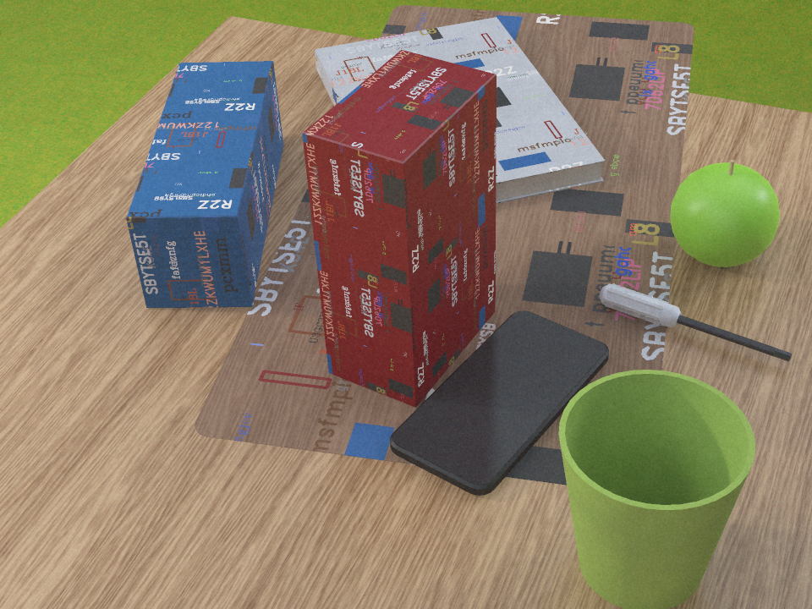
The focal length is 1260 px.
The distance separating the screwdriver at (x=673, y=317) and the phone at (x=499, y=402) is roughly 13 centimeters.
The distance separating the cup at (x=651, y=463) and the surface at (x=739, y=421) is roughly 7 centimeters.
The distance separating the surface at (x=170, y=231) and the box at (x=405, y=222) is roughly 19 centimeters.
The distance separating the surface at (x=259, y=244) and the surface at (x=467, y=218) is roughly 19 centimeters.
The distance separating the surface at (x=278, y=190) and the surface at (x=344, y=329) is roughly 22 centimeters.
The distance from the camera to the box at (x=405, y=222) comes out to 66 centimeters.
